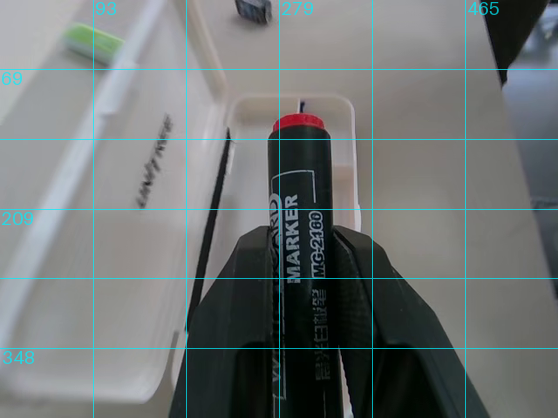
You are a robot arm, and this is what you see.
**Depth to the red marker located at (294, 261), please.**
8.8 cm

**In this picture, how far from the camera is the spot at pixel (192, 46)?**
21.5 cm

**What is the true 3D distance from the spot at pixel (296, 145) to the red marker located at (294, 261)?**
3.3 cm

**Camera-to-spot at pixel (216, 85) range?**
25.2 cm

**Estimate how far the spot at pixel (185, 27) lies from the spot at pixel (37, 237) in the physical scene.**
15.3 cm

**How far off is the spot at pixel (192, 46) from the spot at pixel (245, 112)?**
6.6 cm

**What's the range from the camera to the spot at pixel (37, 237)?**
10.7 cm

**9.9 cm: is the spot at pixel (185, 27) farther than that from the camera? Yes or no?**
yes

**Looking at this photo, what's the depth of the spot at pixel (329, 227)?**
9.2 cm

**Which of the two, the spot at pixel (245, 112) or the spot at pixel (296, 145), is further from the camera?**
the spot at pixel (245, 112)

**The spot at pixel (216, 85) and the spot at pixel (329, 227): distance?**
19.6 cm

